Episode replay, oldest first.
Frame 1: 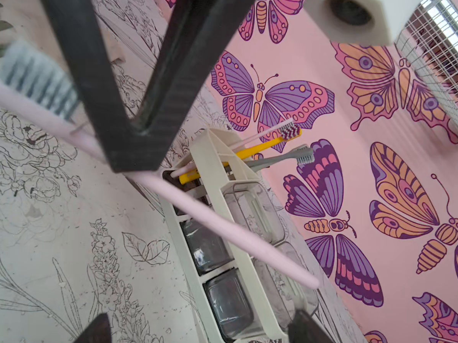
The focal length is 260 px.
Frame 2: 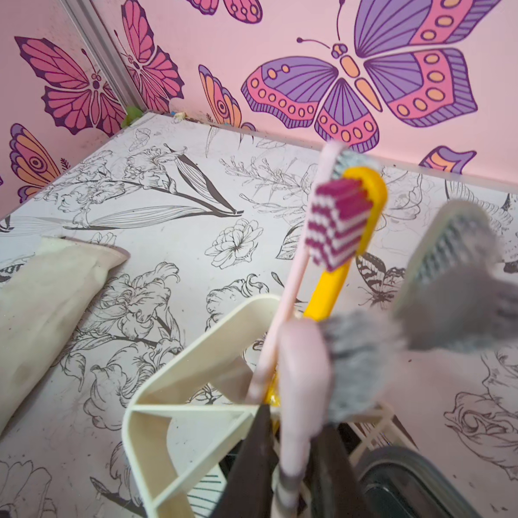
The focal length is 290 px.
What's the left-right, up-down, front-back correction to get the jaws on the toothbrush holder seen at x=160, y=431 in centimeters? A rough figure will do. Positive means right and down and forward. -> (-5, 2, 1)
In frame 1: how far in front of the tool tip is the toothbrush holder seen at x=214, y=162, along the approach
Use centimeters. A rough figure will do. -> 21
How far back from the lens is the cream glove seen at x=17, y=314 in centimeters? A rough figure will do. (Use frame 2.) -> 29
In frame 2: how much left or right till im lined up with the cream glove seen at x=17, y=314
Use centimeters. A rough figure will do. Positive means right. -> -28
